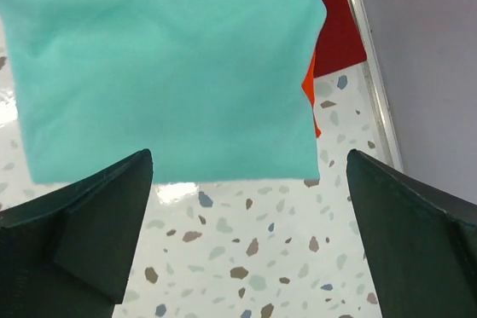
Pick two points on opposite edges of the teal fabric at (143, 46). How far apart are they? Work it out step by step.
True size ~ 21.5 cm
Opposite edges: (8, 46), (314, 46)
Apparent size = 314 - 8 = 306 px
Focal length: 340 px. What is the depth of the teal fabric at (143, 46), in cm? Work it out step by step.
Depth = focal length * true size / apparent size = 340 * 21.5 / 306 = 23.9 cm
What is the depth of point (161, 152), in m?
0.264
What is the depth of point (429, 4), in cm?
30.0
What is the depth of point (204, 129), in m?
0.261
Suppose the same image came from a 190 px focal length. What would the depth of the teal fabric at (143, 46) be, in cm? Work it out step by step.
Depth = focal length * true size / apparent size = 190 * 21.5 / 306 = 13.3 cm
